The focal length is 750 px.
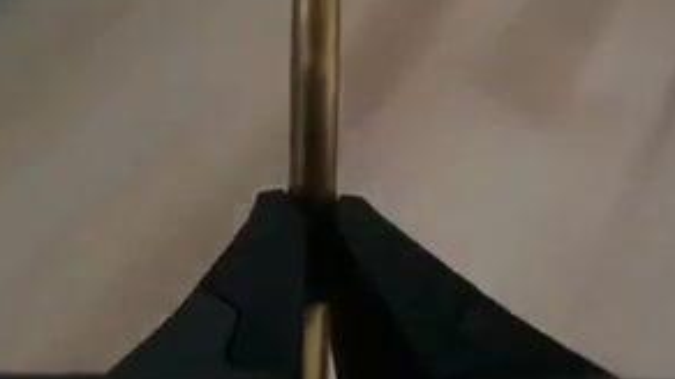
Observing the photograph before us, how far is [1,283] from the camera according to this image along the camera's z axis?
0.773 ft

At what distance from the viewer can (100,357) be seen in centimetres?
24.1

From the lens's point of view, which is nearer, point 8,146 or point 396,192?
point 8,146

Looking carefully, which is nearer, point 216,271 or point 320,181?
point 216,271

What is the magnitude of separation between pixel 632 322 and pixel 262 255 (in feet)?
0.914

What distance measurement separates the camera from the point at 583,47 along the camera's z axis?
37.9 centimetres

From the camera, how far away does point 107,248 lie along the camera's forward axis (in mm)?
253

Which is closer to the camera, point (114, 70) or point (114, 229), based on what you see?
point (114, 229)

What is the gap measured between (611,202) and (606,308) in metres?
0.050

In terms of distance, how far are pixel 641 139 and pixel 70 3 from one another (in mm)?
268

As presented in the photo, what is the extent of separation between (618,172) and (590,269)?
5.4cm

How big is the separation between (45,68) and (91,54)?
0.019 meters

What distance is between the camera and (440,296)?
7.6 cm

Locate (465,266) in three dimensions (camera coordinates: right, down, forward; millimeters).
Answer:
(49, 30, 306)

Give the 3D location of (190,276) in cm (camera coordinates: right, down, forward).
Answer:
(-5.2, 3.0, 26.2)

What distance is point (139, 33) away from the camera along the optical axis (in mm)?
287

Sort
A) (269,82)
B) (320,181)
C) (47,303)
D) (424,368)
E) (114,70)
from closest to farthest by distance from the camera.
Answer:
1. (424,368)
2. (320,181)
3. (47,303)
4. (114,70)
5. (269,82)

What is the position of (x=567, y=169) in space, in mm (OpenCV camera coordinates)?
(101, -10, 345)

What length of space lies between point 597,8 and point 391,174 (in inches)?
6.52

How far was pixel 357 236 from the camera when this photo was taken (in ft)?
0.302

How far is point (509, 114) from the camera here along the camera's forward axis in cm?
34.5

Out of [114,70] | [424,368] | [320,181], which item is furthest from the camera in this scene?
[114,70]

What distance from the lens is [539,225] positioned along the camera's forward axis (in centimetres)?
32.8
